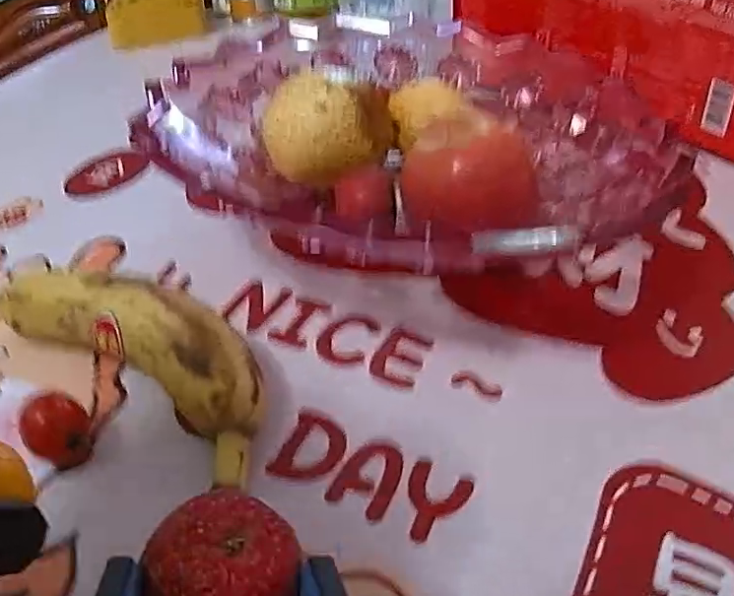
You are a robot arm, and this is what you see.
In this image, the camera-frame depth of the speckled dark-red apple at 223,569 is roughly 3.9in.
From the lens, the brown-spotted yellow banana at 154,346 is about 7.9in away.
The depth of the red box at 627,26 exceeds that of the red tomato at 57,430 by 7.6in.
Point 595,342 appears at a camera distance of 10.0in.
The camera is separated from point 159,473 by 7.6in.
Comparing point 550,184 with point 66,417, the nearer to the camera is point 66,417.
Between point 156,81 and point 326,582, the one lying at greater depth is point 156,81.
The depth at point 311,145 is 11.2in.
